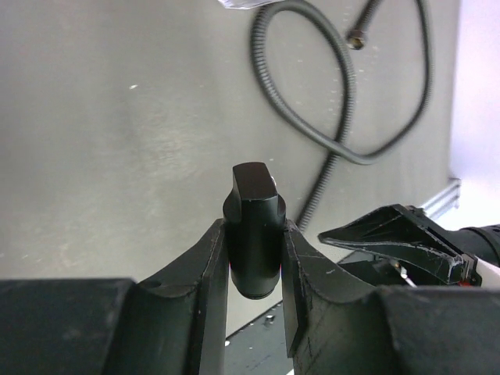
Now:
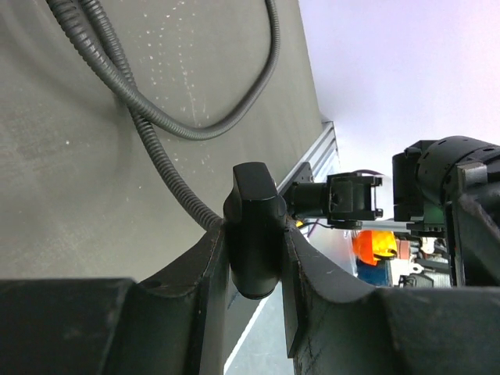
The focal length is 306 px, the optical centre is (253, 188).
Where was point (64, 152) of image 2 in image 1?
[269, 164]
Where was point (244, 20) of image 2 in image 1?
[403, 84]
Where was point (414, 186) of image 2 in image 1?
out of view
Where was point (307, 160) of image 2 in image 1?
[424, 208]
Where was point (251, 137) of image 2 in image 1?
[381, 179]
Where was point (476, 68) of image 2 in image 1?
out of view
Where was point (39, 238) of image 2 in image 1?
hidden
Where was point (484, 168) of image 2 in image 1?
out of view
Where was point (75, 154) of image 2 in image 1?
[274, 167]
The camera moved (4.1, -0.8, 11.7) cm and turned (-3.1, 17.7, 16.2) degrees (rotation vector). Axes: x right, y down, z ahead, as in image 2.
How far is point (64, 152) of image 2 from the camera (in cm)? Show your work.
Match in image 1: (269, 164)
Lens distortion: small
Without the rotation = (269, 164) rotated by (3.1, -17.7, -16.2) degrees = (164, 156)
Parallax in x = 164 - 64 = 100 px
Pixels from centre = 164 - 253 = -89 px
Depth = (focal length * move right - pixels from centre * move ahead) / parallax = (306 * 4.1 - (-89) * 11.7) / 100 = (1254.6 - (-1041.3)) / 100 = 2295.9 / 100 = 23.0 cm
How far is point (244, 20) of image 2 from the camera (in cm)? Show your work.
Match in image 1: (403, 84)
Lens distortion: small
Without the rotation = (403, 84) rotated by (3.1, -17.7, -16.2) degrees = (267, 51)
Parallax in y = 51 - 20 = 31 px
Pixels from centre = 51 - 188 = -137 px
Depth = (focal length * move down - pixels from centre * move ahead) / parallax = (306 * (-0.8) - (-137) * 11.7) / 31 = (-244.8 - (-1602.9)) / 31 = 1358.1 / 31 = 43.8 cm
